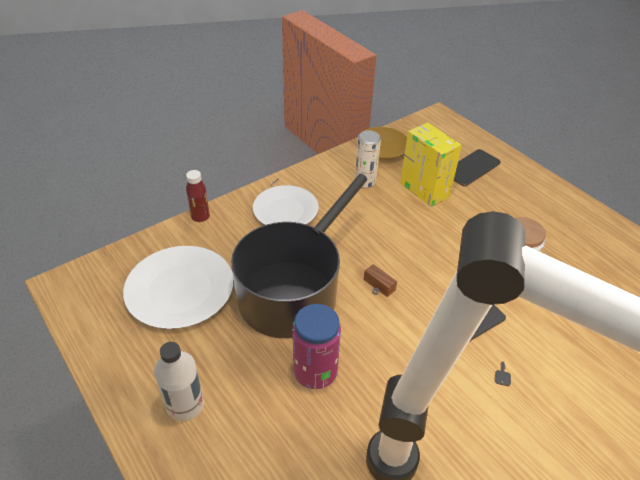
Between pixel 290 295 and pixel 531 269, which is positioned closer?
pixel 531 269

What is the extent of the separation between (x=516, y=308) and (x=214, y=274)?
1.992ft

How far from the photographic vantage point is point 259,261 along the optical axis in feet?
3.850

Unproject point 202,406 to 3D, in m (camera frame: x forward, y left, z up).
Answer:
(0.967, 0.198, -0.280)

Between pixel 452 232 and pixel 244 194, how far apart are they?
0.489 metres

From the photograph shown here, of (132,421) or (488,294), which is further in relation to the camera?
(132,421)

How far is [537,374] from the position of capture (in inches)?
40.56

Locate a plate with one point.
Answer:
(285, 205)

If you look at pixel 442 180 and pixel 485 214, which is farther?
pixel 442 180

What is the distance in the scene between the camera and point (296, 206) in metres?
1.328

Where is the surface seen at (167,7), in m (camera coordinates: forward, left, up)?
(3.967, 1.052, 1.604)

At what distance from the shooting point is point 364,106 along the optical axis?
264.8cm

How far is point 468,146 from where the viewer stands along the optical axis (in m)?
1.517

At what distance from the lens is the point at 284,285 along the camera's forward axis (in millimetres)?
1159

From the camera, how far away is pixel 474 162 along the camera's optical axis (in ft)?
4.774

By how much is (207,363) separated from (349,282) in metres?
0.327

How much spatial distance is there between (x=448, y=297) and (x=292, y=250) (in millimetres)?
610

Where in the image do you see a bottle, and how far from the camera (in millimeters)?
(197, 197), 1239 millimeters

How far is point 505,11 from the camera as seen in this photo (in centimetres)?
433.6
